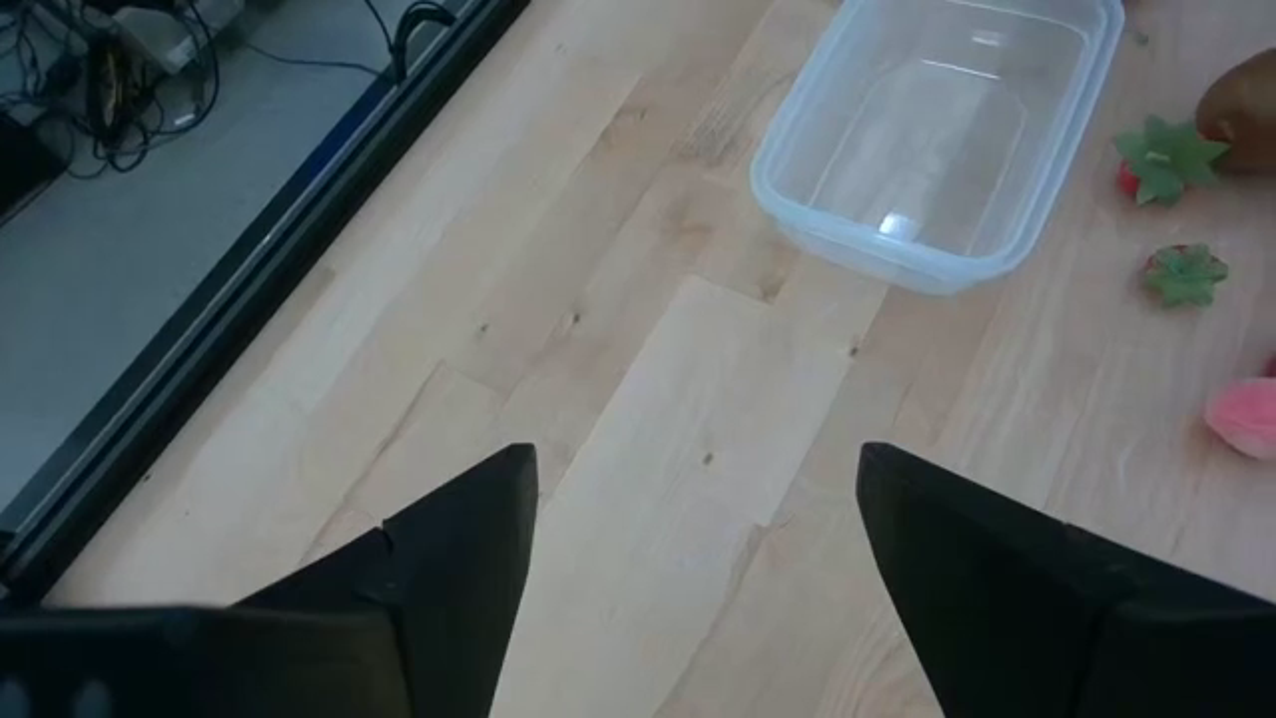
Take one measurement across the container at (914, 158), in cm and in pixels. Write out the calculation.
Real size ≈ 12.5 cm
Edges: (808, 63), (1067, 168)
Apparent size = √((1067 − 808)² + (168 − 63)²) = 279 px
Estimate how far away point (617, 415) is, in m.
0.311
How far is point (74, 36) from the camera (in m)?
1.909
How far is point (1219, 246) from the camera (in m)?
0.292
